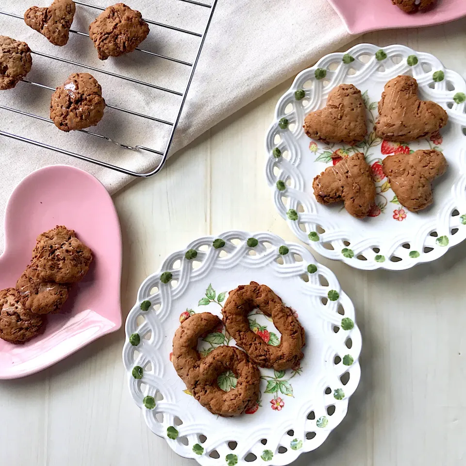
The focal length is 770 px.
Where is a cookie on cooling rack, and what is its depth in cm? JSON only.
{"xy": [118, 31], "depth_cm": 63.8}
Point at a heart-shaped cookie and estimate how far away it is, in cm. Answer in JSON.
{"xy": [407, 113], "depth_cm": 62.7}
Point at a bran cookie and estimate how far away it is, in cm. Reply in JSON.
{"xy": [213, 368], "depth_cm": 62.7}
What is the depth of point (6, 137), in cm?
67.3
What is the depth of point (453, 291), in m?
0.656
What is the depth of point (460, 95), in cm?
63.2
